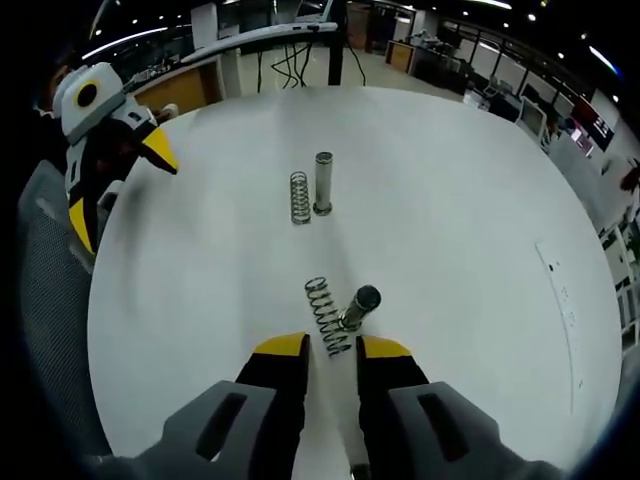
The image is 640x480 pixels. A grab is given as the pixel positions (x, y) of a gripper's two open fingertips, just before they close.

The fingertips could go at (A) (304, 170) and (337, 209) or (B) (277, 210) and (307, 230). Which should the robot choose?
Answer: A

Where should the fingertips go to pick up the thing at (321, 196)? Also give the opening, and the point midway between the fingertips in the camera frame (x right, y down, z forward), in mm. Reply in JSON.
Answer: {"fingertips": [[284, 192], [342, 167]], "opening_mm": 56, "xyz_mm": [-11, -53, 165]}

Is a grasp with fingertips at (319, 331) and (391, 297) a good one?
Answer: Yes

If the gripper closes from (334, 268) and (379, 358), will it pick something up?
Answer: Yes

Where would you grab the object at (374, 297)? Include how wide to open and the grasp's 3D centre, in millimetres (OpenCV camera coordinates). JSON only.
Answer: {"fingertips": [[331, 295], [377, 333]], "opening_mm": 34, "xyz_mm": [15, 39, 114]}

